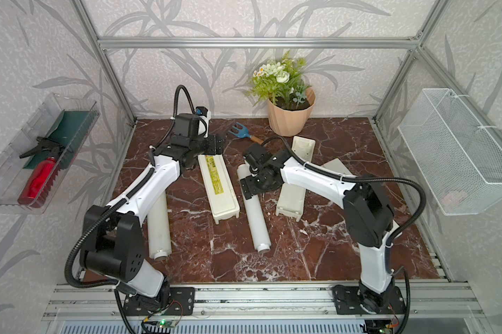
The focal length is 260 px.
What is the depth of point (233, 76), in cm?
110.8
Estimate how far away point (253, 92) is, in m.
1.063
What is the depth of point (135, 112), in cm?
123.5
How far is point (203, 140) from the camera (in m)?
0.777
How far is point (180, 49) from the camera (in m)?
1.005
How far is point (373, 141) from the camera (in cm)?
115.4
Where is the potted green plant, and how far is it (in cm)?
(281, 83), 93.3 cm
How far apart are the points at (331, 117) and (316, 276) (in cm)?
73.1
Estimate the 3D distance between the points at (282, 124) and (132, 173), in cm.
64.3
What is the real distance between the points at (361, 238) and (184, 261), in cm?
55.3
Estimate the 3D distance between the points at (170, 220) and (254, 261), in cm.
32.2
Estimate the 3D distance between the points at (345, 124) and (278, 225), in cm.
60.0
